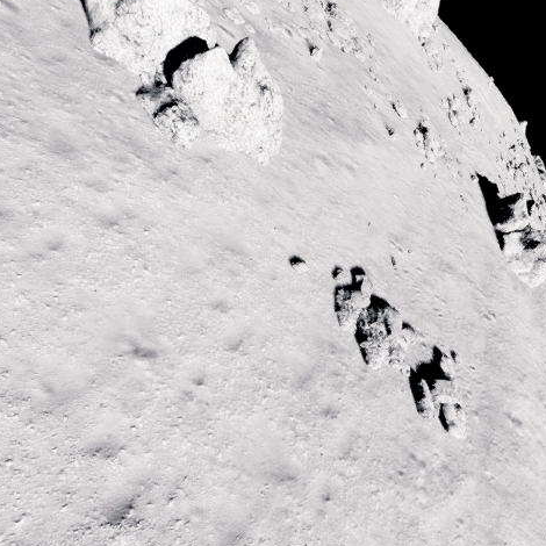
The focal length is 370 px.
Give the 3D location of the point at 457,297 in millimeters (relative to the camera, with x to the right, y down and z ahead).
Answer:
(9088, 1295, 18297)

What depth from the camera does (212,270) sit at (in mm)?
10014

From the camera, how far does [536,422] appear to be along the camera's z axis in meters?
17.3

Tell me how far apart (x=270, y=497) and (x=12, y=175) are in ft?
29.0

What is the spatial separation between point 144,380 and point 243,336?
9.29 ft

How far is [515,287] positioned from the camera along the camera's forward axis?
24.3 metres

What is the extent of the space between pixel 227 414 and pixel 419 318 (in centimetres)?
1019

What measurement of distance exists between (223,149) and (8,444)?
1008 cm

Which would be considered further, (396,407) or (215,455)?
(396,407)

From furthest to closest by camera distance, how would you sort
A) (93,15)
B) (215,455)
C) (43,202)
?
(93,15) → (43,202) → (215,455)

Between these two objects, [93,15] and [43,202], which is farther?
[93,15]

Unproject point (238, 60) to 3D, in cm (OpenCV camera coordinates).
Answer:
(-110, -677, 1250)

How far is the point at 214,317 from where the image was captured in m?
9.28

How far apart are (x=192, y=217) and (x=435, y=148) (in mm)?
20622

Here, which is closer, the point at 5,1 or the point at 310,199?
the point at 5,1

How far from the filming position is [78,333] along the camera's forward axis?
719 cm

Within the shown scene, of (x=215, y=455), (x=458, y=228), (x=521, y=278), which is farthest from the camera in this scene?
(x=521, y=278)

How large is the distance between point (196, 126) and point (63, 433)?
9.07 meters

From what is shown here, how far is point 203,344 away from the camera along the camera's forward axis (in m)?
8.72

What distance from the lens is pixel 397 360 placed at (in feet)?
40.8

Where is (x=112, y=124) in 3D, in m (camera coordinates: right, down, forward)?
(-4.39, -4.00, 10.46)

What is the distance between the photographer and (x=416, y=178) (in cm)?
2183

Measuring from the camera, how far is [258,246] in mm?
11546
